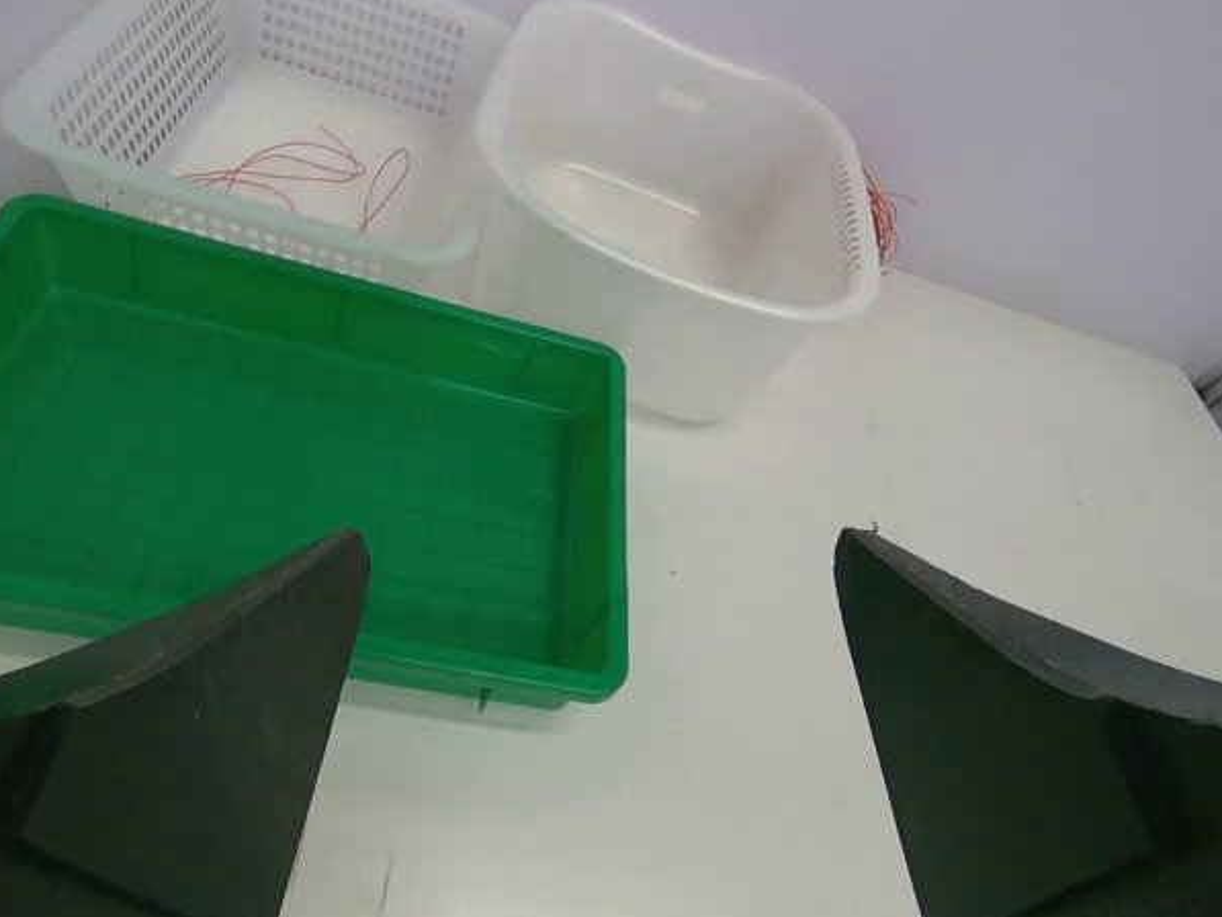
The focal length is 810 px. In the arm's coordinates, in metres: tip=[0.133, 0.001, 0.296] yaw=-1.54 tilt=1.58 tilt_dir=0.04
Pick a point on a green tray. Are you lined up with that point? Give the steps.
Green tray: pixel (177, 408)
Spot straight below the gripper: (401, 882)
Offset right in the picture: about -0.171 m
Offset up in the picture: about 0.237 m
Picture right, in the arm's axes = (cos(yaw), sin(yaw)) = (cos(-1.54), sin(-1.54)) = (0.031, -1.000)
Picture up, in the arm's axes = (-sin(yaw), cos(yaw)) = (1.000, 0.031)
Move = offset right * picture right + offset up * picture up = -0.171 * (0.031, -1.000) + 0.237 * (1.000, 0.031) = (0.232, 0.178) m
New position = tip + move = (0.133, 0.001) + (0.232, 0.178) = (0.365, 0.179) m
Length of the move = sqrt(0.232^2 + 0.178^2) = 0.292 m
Lined up (within 0.02 m)? 0.292 >= 0.02, so no
